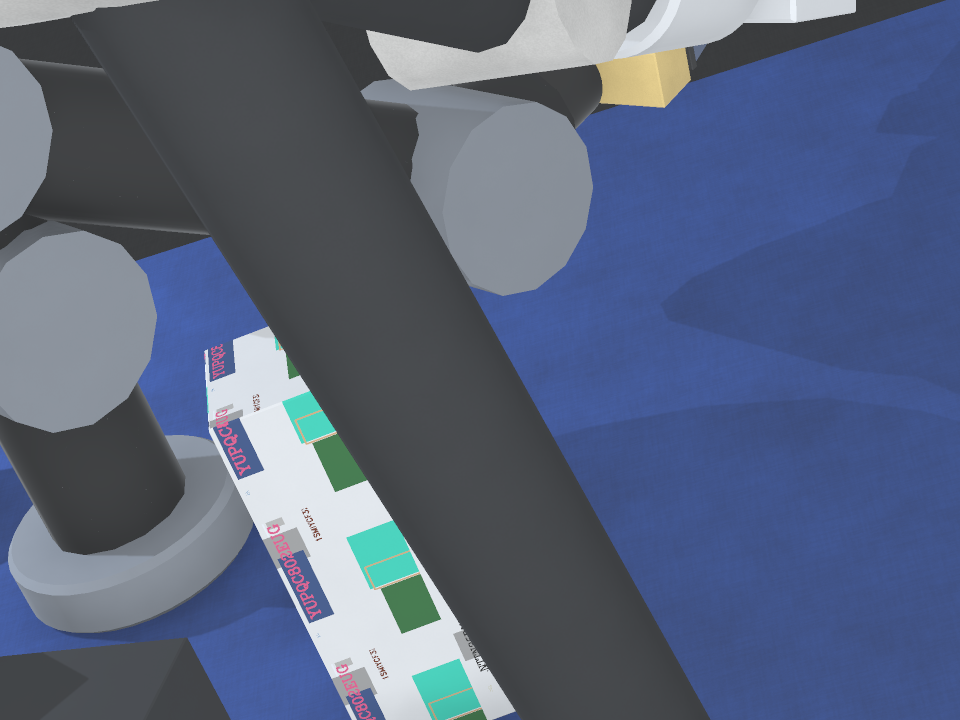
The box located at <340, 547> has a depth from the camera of 1.05 meters.
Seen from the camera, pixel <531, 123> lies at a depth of 1.26 meters.
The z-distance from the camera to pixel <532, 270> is 1.28 meters.
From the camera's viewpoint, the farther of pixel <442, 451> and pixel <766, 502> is pixel <766, 502>.
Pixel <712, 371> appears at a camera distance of 1.29 meters.
